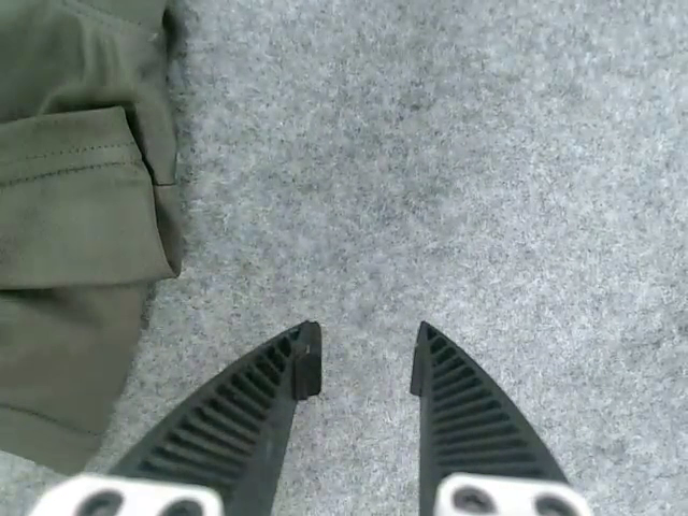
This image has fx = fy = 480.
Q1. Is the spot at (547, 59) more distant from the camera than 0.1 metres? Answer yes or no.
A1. yes

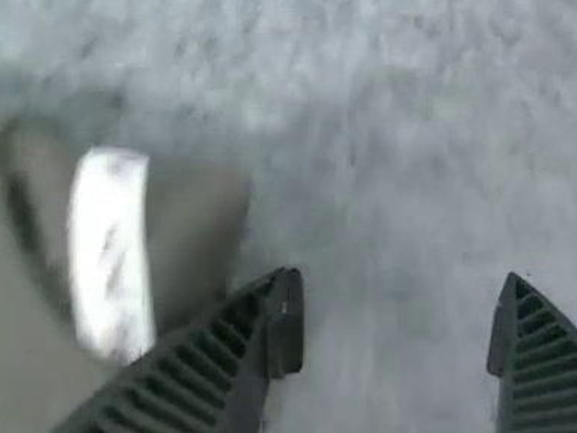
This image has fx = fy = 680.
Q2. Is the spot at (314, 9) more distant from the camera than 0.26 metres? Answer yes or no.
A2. no

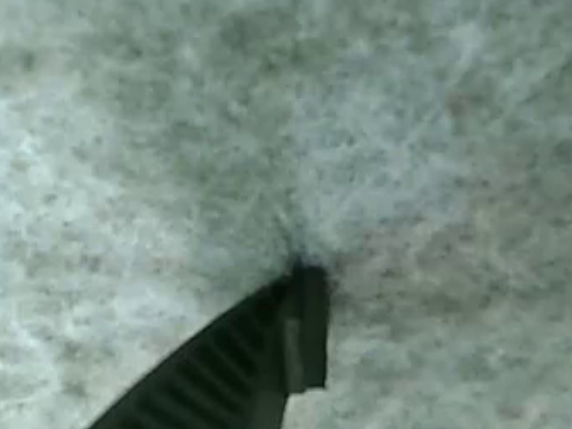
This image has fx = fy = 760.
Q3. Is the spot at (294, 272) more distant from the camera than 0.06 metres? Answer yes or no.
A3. yes

